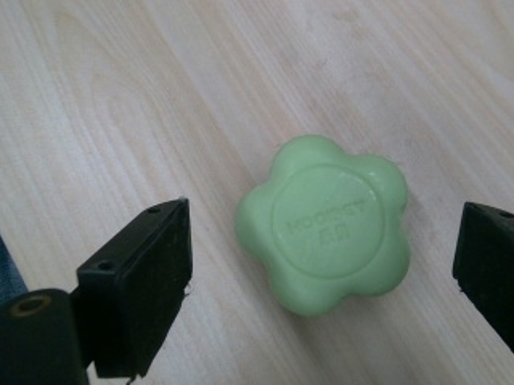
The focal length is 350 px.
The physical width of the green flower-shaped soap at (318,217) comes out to 0.061 m.
